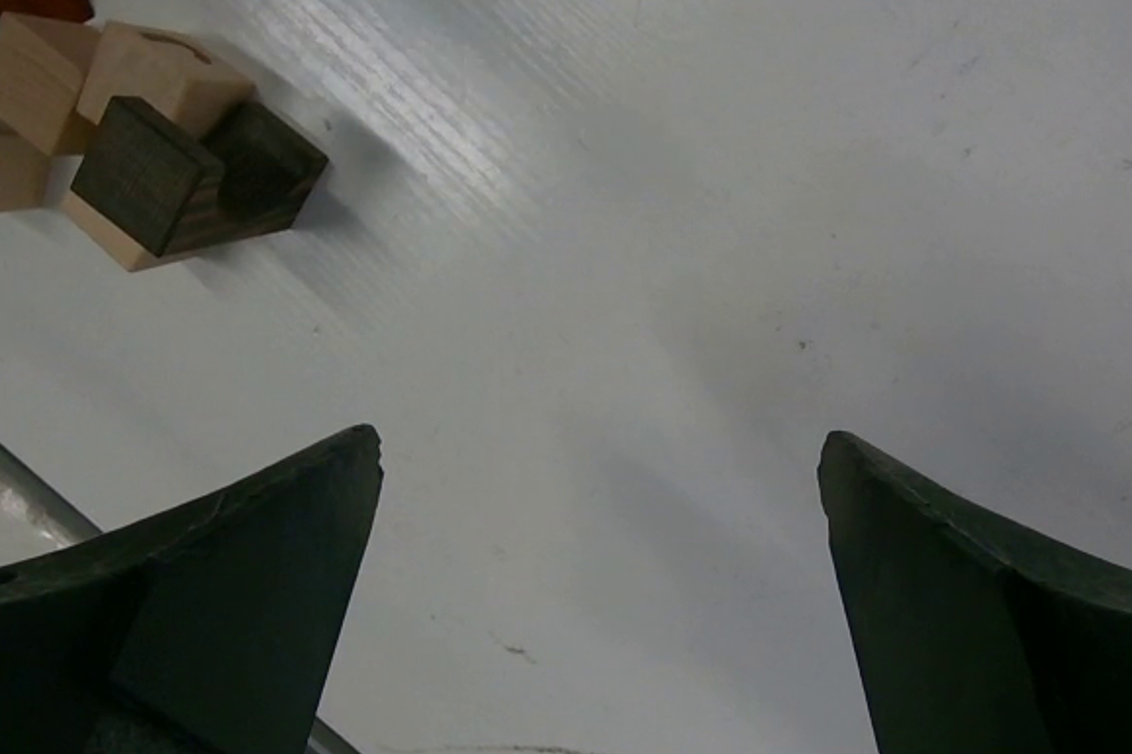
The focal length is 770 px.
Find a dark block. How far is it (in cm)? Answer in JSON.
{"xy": [145, 173], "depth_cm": 19.2}
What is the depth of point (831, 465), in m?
0.143
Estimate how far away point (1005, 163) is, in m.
0.210
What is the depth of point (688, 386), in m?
0.244
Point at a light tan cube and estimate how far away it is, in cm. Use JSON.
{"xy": [167, 69], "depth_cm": 21.6}
